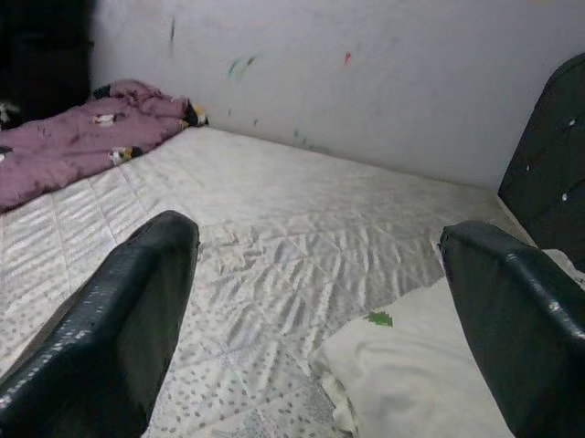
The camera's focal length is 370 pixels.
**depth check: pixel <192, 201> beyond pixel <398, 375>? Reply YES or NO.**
YES

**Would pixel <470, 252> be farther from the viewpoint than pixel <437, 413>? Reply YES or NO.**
NO

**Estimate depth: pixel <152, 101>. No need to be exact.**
Around 60 in.

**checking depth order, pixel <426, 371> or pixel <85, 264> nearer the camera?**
Closer: pixel <426, 371>

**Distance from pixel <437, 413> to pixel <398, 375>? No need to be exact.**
Around 2 in.

